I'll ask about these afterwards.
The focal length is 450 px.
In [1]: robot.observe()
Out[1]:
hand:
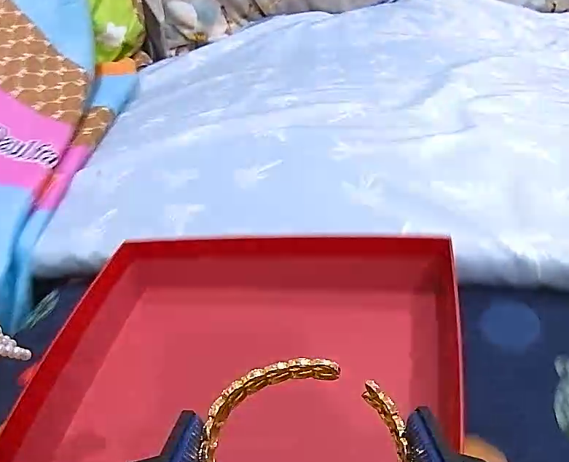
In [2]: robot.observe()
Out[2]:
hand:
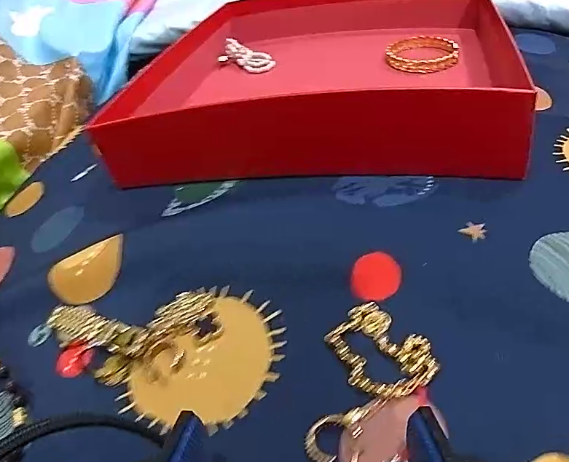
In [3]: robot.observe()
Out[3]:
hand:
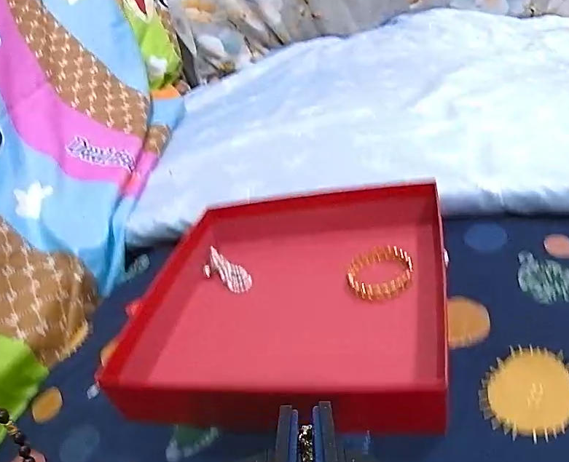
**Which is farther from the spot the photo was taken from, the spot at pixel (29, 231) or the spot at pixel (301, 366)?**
The spot at pixel (29, 231)

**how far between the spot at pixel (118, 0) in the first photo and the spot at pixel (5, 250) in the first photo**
634 millimeters

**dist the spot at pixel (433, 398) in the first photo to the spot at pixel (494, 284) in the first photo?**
102 millimeters

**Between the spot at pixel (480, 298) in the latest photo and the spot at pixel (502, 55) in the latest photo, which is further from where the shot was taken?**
The spot at pixel (502, 55) in the latest photo

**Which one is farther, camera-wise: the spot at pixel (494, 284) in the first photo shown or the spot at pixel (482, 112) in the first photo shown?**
The spot at pixel (482, 112) in the first photo shown

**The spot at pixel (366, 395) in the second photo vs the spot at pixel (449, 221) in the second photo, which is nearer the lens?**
The spot at pixel (366, 395) in the second photo

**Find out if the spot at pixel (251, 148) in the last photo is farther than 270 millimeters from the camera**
Yes

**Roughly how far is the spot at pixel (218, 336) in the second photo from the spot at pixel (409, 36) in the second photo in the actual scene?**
316 millimeters

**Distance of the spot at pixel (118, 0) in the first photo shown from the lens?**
779 millimeters

